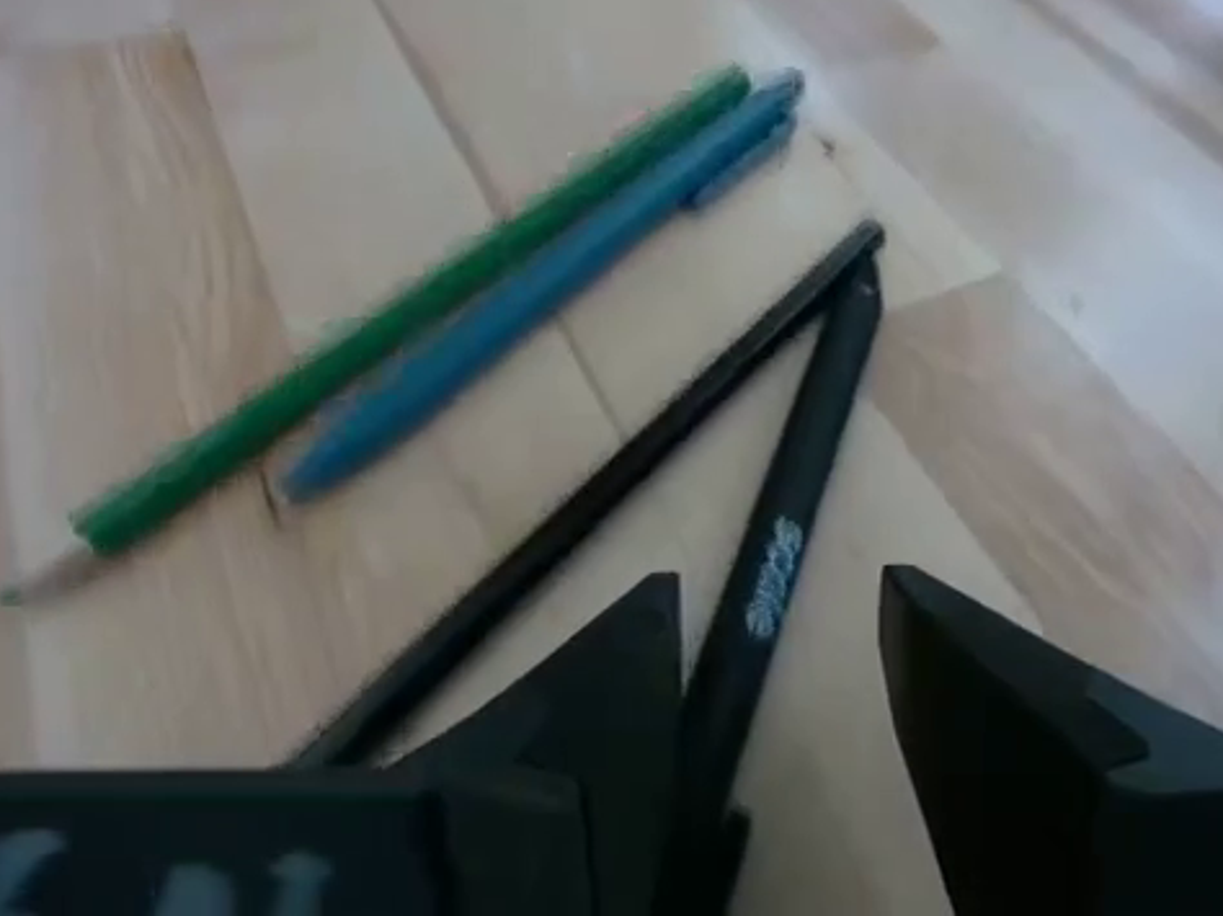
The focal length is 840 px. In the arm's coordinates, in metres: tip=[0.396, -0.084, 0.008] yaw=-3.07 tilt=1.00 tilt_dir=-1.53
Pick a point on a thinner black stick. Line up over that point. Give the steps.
Thinner black stick: pixel (602, 507)
Spot straight below the gripper: (770, 630)
Gap right in the picture ≈ -0.025 m
Gap up in the picture ≈ 0.022 m
Picture right, in the arm's axes = (cos(yaw), sin(yaw)) = (cos(-3.07), sin(-3.07)) = (-0.997, -0.072)
Picture up, in the arm's axes = (-sin(yaw), cos(yaw)) = (0.072, -0.997)
Move = gap right × picture right + gap up × picture up = -0.025 × (-0.997, -0.072) + 0.022 × (0.072, -0.997) = (0.027, -0.020) m
Goal = tip + move = (0.396, -0.084) + (0.027, -0.020) = (0.423, -0.104) m
Distance to move = √(0.027² + (-0.020)²) = 0.034 m
Lined up to begin with (within 0.02 m)? 0.034 ≥ 0.02, so no
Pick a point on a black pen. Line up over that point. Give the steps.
Black pen: pixel (775, 540)
Spot straight below the gripper: (770, 630)
Gap right in the picture ≈ 0.002 m
Gap up in the picture ≈ 0.014 m
Picture right, in the arm's axes = (cos(yaw), sin(yaw)) = (cos(-3.07), sin(-3.07)) = (-0.997, -0.072)
Picture up, in the arm's axes = (-sin(yaw), cos(yaw)) = (0.072, -0.997)
Move = gap right × picture right + gap up × picture up = 0.002 × (-0.997, -0.072) + 0.014 × (0.072, -0.997) = (-0.001, -0.014) m
Goal = tip + move = (0.396, -0.084) + (-0.001, -0.014) = (0.395, -0.098) m
Distance to move = √((-0.001)² + (-0.014)²) = 0.014 m
Lined up to begin with (within 0.02 m)? 0.014 < 0.02, so yes
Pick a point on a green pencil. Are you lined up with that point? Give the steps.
Green pencil: pixel (385, 326)
Spot straight below the gripper: (770, 630)
Gap right in the picture ≈ -0.064 m
Gap up in the picture ≈ 0.055 m
Picture right, in the arm's axes = (cos(yaw), sin(yaw)) = (cos(-3.07), sin(-3.07)) = (-0.997, -0.072)
Picture up, in the arm's axes = (-sin(yaw), cos(yaw)) = (0.072, -0.997)
Move = gap right × picture right + gap up × picture up = -0.064 × (-0.997, -0.072) + 0.055 × (0.072, -0.997) = (0.068, -0.050) m
Goal = tip + move = (0.396, -0.084) + (0.068, -0.050) = (0.464, -0.134) m
Distance to move = √(0.068² + (-0.050)²) = 0.084 m
Lined up (within 0.02 m)? 0.084 ≥ 0.02, so no
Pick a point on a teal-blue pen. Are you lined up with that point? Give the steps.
Teal-blue pen: pixel (543, 285)
Spot straight below the gripper: (770, 630)
Gap right in the picture ≈ -0.038 m
Gap up in the picture ≈ 0.067 m
Picture right, in the arm's axes = (cos(yaw), sin(yaw)) = (cos(-3.07), sin(-3.07)) = (-0.997, -0.072)
Picture up, in the arm's axes = (-sin(yaw), cos(yaw)) = (0.072, -0.997)
Move = gap right × picture right + gap up × picture up = -0.038 × (-0.997, -0.072) + 0.067 × (0.072, -0.997) = (0.043, -0.064) m
Goal = tip + move = (0.396, -0.084) + (0.043, -0.064) = (0.439, -0.148) m
Distance to move = √(0.043² + (-0.064)²) = 0.077 m
Lined up (within 0.02 m)? 0.077 ≥ 0.02, so no
